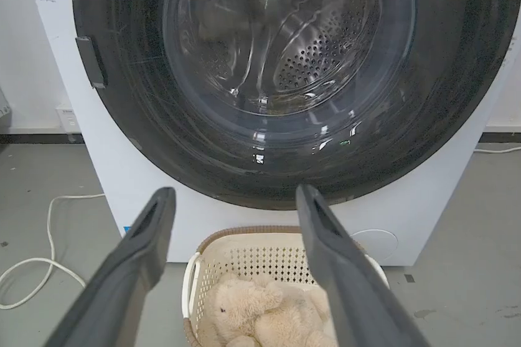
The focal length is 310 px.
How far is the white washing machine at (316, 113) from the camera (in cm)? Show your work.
Actual size ≈ 59.3 cm
Edge pixels: (75, 113), (490, 113)
Apparent size = 490 − 75 = 415 px
Distance from the camera = focal length × actual size / apparent size = 310 × 59.3 / 415 = 44.3 cm
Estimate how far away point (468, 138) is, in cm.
44.1
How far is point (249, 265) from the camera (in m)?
0.60
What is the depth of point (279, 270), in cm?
60.3
